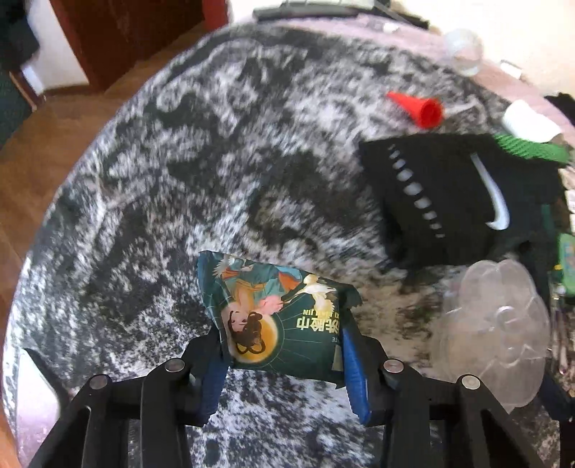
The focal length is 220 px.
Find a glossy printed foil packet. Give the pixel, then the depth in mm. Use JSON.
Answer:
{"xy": [279, 320], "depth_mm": 89}

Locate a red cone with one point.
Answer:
[419,107]

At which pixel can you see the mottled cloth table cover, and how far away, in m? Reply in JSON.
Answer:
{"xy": [180, 162], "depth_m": 0.167}

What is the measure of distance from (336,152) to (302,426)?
0.177m

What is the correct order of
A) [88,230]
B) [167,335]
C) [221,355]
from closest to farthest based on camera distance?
1. [221,355]
2. [167,335]
3. [88,230]

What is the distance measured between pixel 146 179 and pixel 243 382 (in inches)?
6.21

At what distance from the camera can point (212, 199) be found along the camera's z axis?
0.152 meters

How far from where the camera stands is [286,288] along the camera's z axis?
9.5 centimetres

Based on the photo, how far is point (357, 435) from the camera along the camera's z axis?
0.315 ft

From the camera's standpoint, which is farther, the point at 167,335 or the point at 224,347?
the point at 167,335

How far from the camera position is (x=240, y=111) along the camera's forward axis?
18.7cm

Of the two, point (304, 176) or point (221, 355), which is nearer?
point (221, 355)

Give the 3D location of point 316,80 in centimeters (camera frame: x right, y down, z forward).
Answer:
(3.1, -15.3, 19.5)

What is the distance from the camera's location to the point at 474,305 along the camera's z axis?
0.119 meters

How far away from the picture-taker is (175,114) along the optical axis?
0.193 m

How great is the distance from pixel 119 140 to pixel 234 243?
0.176 m

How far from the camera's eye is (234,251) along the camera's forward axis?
138 millimetres

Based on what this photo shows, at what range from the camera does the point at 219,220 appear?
0.146 metres

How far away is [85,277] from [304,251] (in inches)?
6.24

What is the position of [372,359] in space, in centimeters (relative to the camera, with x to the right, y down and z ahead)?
(3.1, 4.1, 7.2)
